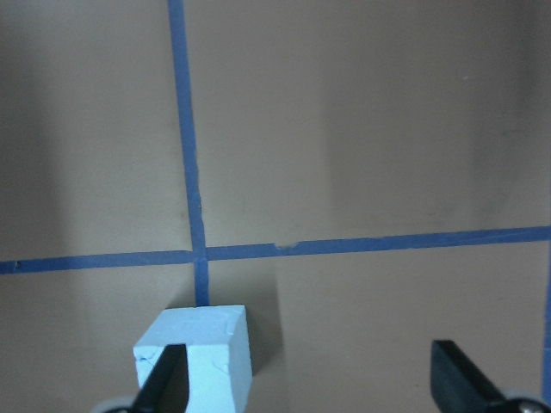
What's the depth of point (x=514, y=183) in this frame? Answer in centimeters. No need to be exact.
26 cm

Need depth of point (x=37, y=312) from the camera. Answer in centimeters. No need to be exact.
30 cm

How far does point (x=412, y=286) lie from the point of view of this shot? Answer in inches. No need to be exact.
11 in

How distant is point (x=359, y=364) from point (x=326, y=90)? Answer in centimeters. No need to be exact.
19 cm

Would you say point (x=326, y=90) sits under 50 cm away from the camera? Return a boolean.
True

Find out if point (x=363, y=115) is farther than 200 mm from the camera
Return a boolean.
True

